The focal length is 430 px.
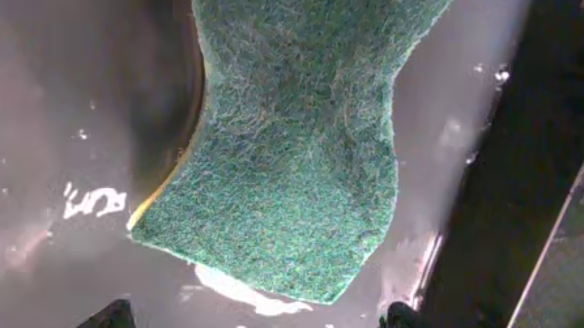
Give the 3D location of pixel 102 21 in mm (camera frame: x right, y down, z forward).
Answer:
(-55, -41, 119)

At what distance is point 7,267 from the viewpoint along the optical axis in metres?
0.136

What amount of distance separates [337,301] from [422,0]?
0.110m

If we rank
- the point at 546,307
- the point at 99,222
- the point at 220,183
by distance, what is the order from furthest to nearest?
the point at 546,307, the point at 99,222, the point at 220,183

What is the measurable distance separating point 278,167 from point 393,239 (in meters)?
0.065

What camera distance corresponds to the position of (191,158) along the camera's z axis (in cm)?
11.3

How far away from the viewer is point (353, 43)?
108 mm

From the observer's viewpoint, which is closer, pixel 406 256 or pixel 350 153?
pixel 350 153

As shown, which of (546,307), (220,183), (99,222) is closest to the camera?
(220,183)

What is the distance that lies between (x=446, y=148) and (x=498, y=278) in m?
0.046

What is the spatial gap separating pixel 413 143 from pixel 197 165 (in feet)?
0.248

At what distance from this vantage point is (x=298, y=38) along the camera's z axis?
10.5 cm

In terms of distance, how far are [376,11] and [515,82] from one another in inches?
2.49

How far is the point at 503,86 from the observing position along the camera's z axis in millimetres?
145

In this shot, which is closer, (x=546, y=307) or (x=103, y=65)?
(x=103, y=65)

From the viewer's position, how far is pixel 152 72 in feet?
0.413

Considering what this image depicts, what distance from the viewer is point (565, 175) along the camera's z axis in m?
0.125

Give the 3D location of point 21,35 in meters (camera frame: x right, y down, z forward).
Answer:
(-0.077, -0.037, 0.116)

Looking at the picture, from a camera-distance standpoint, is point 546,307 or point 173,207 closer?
point 173,207

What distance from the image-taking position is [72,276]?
0.142 meters

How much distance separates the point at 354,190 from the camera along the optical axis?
0.122 meters

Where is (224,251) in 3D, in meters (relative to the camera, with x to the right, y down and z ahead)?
(-0.020, 0.026, 0.123)

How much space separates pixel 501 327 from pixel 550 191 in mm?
45
